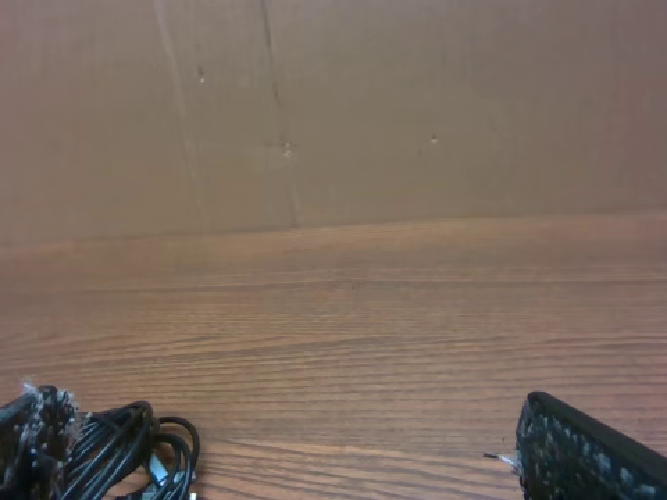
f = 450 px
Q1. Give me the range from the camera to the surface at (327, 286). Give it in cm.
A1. 50 centimeters

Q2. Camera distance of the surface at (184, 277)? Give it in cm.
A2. 56 centimeters

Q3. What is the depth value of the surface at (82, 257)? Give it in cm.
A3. 65 centimeters

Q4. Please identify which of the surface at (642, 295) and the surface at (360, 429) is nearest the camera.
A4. The surface at (360, 429)

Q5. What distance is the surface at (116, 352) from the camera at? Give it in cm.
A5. 43 centimeters

